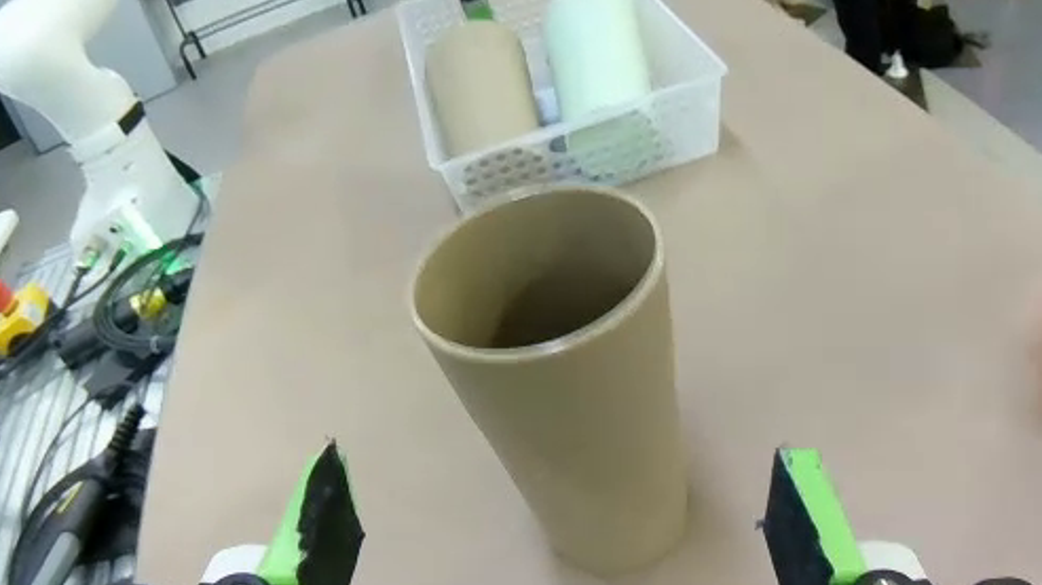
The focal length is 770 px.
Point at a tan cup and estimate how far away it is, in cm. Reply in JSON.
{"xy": [540, 300], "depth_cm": 30.3}
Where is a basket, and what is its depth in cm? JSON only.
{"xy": [662, 131], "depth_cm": 52.5}
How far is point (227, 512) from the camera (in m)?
0.395
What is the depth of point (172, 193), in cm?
91.7
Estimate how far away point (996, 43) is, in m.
2.183
